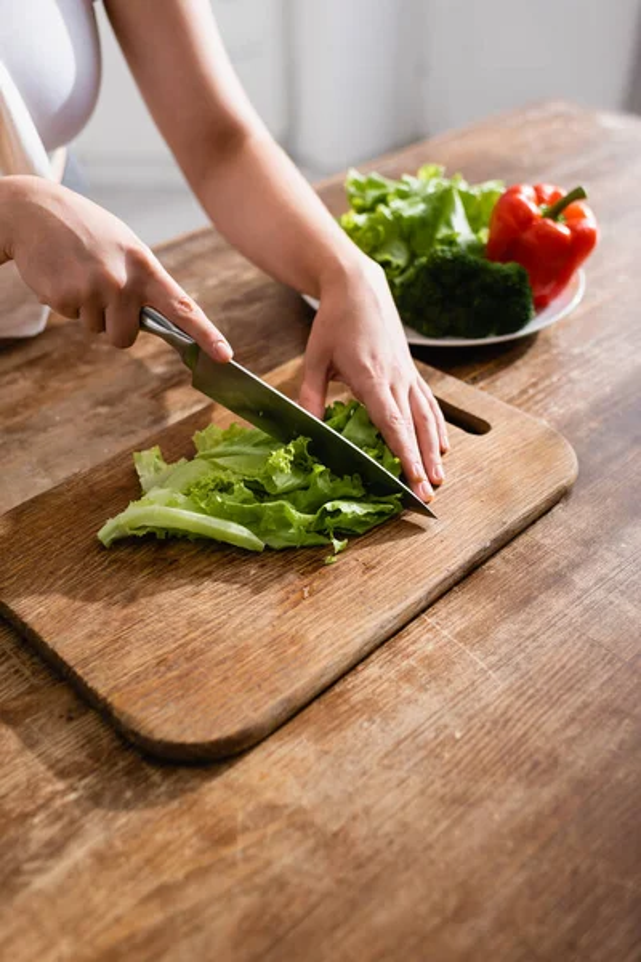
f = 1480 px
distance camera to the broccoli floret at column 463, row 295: 114.8 cm
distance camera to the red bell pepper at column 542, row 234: 117.5 cm
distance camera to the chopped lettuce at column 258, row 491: 98.3 cm
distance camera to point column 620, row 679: 88.9 cm
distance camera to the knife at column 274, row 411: 99.9 cm
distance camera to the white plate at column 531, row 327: 115.9 cm
